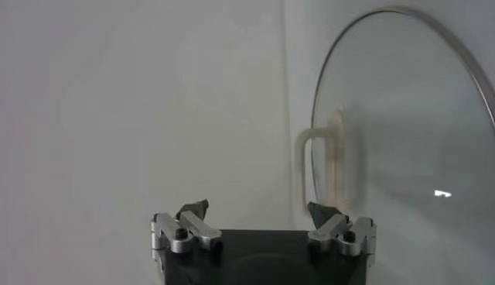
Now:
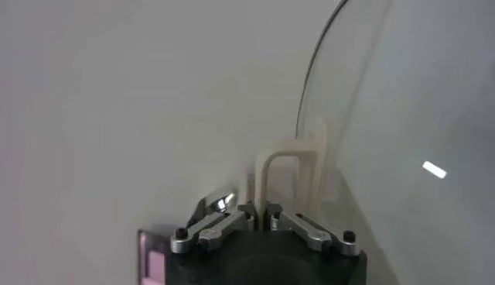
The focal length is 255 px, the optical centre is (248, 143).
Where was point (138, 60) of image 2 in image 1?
[76, 179]
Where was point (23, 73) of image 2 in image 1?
out of view
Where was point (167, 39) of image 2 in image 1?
[100, 154]
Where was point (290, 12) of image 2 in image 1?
[203, 105]
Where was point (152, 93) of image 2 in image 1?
[95, 207]
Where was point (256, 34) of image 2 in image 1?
[179, 130]
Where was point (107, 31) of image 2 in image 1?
[42, 161]
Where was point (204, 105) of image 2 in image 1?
[148, 205]
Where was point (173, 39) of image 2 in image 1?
[106, 152]
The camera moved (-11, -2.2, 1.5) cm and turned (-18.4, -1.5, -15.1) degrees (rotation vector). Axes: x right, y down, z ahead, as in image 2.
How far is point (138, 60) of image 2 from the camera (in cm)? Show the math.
Match in image 1: (76, 179)
Lens distortion: small
With the camera's turn undone = (76, 179) rotated by (18.4, 1.5, 15.1) degrees = (87, 51)
Disparity in x = 87 - 138 = -51 px
Pixels from centre = 87 - 248 = -161 px
Depth = (focal length × move right - pixels from centre × move ahead) / disparity = (255 × (-11) - (-161) × 1.5) / (-51) = (-2805 - (-241.5)) / (-51) = -2563.5 / (-51) = 50.3 cm
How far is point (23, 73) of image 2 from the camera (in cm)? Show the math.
Match in image 1: out of view, so can't triangulate
Estimated depth ≈ 50.3 cm
